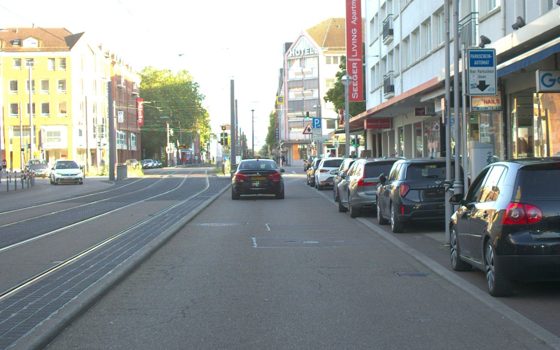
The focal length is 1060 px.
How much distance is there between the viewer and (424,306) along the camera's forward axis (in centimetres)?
1090

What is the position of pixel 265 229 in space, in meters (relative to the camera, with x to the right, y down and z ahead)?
(-0.31, 1.15, 22.42)

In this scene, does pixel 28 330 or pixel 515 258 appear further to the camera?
pixel 515 258

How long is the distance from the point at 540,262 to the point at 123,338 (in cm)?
427

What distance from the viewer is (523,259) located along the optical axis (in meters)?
10.8

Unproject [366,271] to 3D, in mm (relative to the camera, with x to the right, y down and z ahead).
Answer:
(1172, 1302, 14272)

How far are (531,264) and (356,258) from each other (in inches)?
222

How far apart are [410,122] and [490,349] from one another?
42730 mm

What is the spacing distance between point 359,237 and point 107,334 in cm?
1156

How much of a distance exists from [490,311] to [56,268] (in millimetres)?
6035

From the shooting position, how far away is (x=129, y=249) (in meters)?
16.8

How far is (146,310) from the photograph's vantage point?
1059cm

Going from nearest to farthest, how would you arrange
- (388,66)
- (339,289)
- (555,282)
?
(555,282), (339,289), (388,66)

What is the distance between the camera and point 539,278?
10664 mm

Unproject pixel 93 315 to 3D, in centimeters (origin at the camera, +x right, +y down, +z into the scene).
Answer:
(-182, 136, 1028)

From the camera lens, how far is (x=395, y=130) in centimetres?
5705

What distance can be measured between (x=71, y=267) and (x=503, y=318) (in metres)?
6.26

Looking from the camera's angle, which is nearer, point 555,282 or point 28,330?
point 28,330

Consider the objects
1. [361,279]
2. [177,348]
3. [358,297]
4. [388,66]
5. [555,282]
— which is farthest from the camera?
[388,66]

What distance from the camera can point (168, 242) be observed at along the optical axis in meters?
18.2

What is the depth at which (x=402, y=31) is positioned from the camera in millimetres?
52661

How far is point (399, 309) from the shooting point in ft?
35.5

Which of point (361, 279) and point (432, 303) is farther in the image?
point (361, 279)
